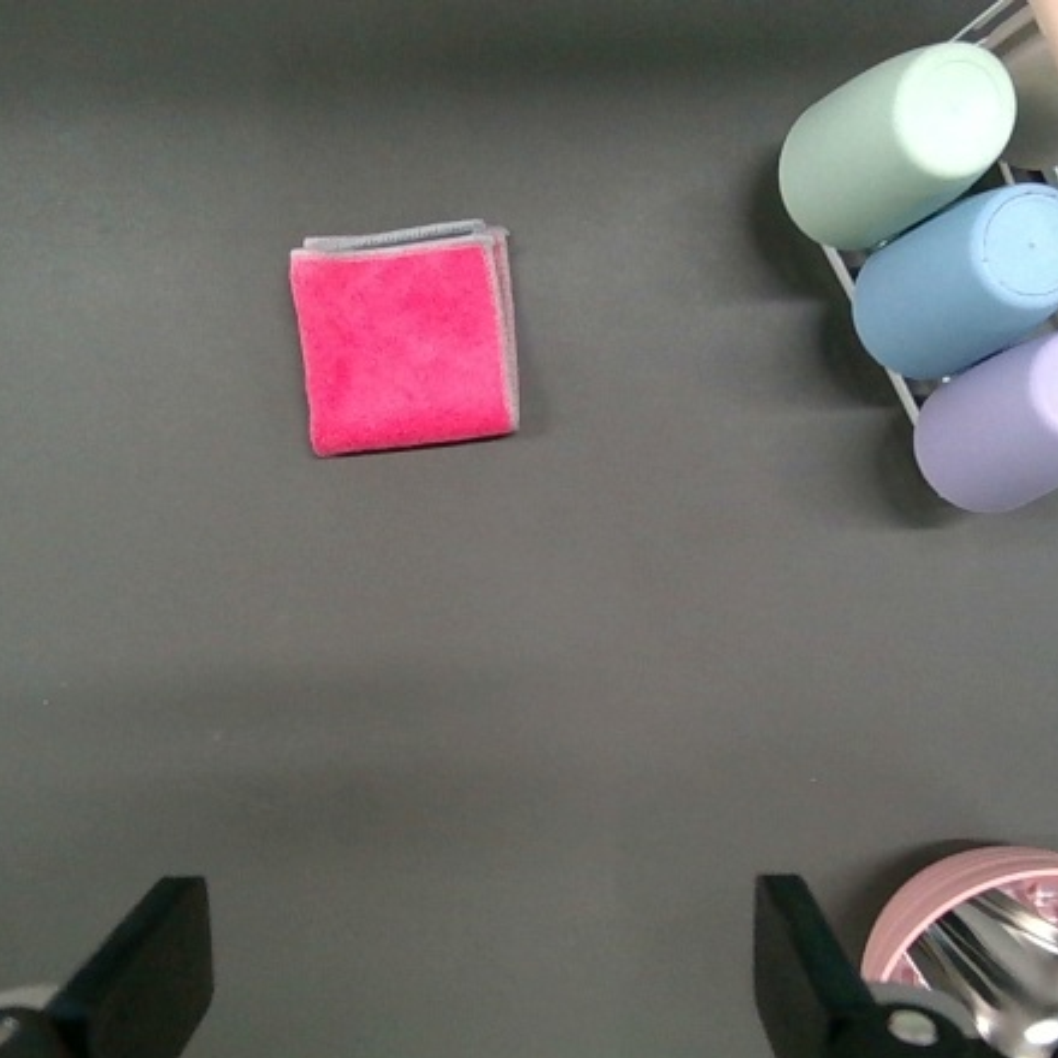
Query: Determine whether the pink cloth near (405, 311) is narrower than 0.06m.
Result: no
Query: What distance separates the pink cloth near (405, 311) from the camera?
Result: 530mm
